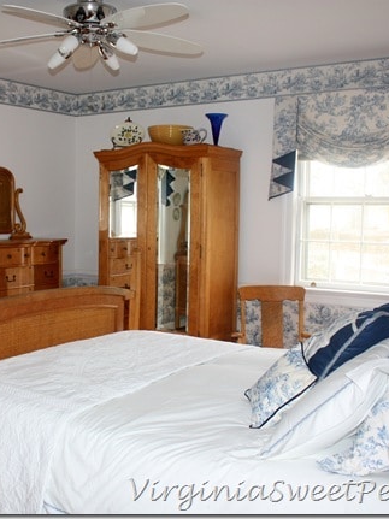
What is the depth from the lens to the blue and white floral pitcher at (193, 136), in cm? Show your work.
Edges: (183, 137), (207, 135)
True span across the view ≈ 17.8 cm
Apparent span = sqrt((207 - 183)^2 + (137 - 135)^2) = 24 px
Focal length ≈ 630 px
Depth = focal length * true span / apparent span = 630 * 17.8 / 24 = 467.2 cm
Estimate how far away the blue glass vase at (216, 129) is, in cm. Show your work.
Edges: (216, 112), (216, 145)
True span across the view ≈ 24.2 cm
Apparent span = 145 - 112 = 33 px
Depth = focal length * true span / apparent span = 630 * 24.2 / 33 = 462.0 cm
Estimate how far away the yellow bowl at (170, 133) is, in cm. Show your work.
Edges: (147, 128), (193, 128)
True span across the view ≈ 33.9 cm
Apparent span = 193 - 147 = 46 px
Depth = focal length * true span / apparent span = 630 * 33.9 / 46 = 464.3 cm
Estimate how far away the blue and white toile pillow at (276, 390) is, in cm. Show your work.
Edges: (306, 341), (251, 427)
True span across the view ≈ 33.0 cm
Apparent span = sqrt((306 - 251)^2 + (427 - 341)^2) = 102 px
Depth = focal length * true span / apparent span = 630 * 33.0 / 102 = 203.8 cm
